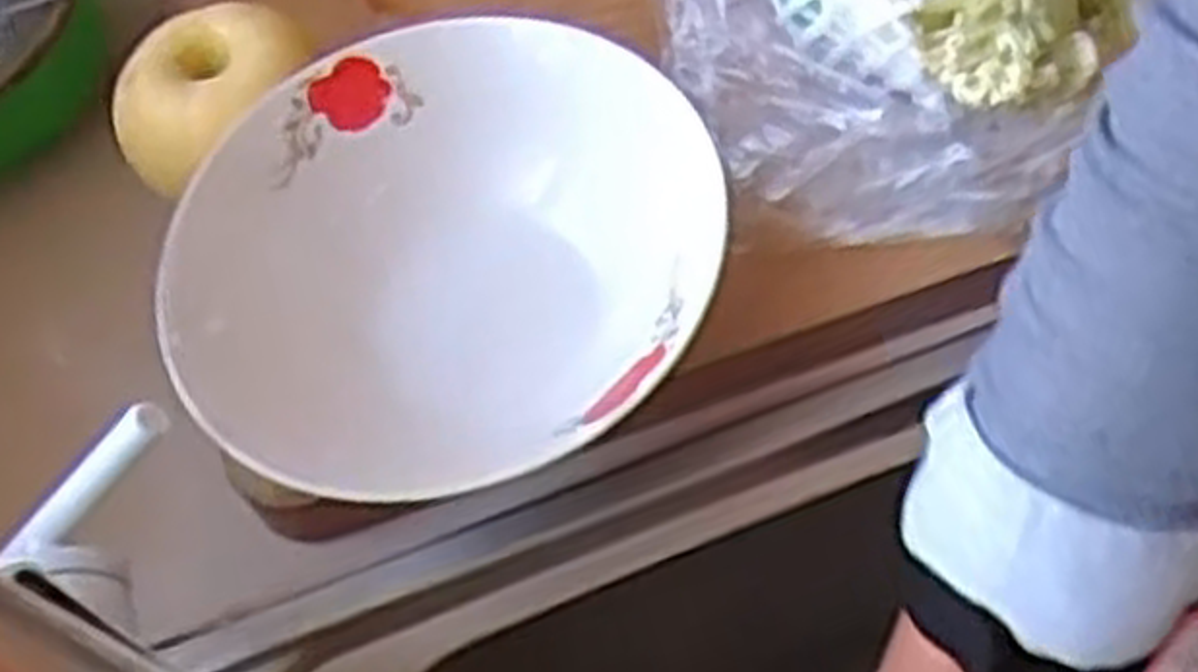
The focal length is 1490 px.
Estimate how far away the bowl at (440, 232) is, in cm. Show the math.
Edges: (157, 265), (722, 265)
True size ~ 18.6 cm
Apparent size = 722 - 157 = 565 px
Depth = focal length * true size / apparent size = 1490 * 18.6 / 565 = 49.1 cm
